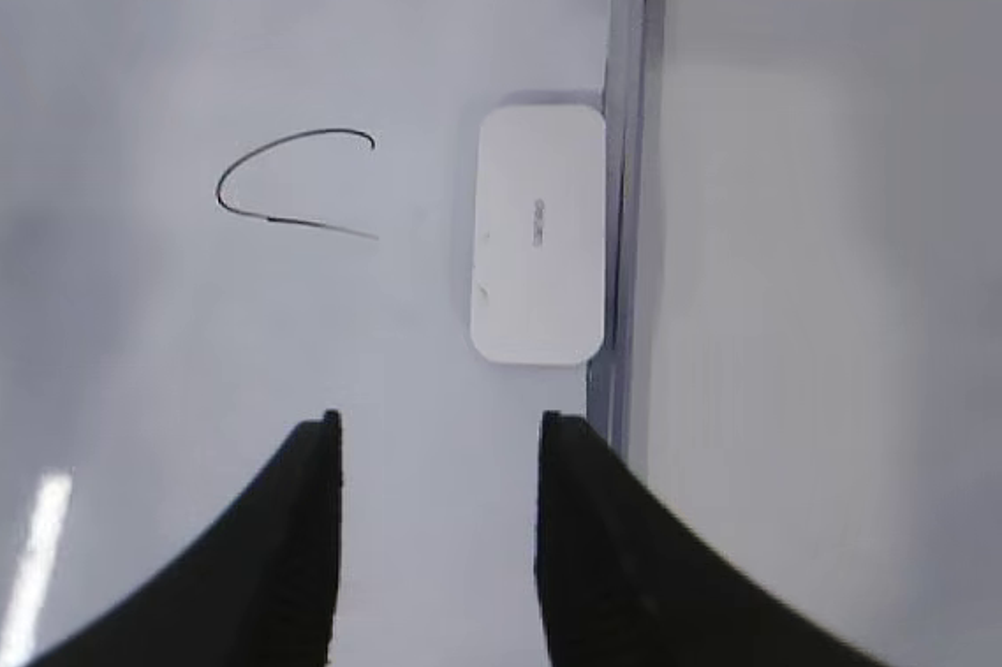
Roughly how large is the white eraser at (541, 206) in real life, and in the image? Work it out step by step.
True span ≈ 12.9 cm
Edges: (536, 362), (545, 104)
Span in pixels = √((545 - 536)² + (362 - 104)²) = 258 px
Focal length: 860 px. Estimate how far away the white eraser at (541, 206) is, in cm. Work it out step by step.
Distance from the camera = focal length × true span / span in pixels = 860 × 12.9 / 258 = 43.0 cm
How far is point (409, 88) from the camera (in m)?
0.464
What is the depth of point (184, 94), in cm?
48.2
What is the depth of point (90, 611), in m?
0.417
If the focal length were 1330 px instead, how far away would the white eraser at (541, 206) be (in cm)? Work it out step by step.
Distance from the camera = focal length × true span / span in pixels = 1330 × 12.9 / 258 = 66.5 cm
